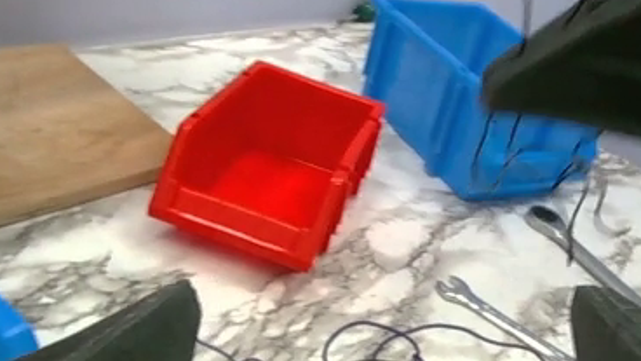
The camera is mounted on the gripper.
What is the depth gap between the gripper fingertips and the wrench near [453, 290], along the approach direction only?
21.7 cm
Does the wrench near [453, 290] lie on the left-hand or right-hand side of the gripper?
right
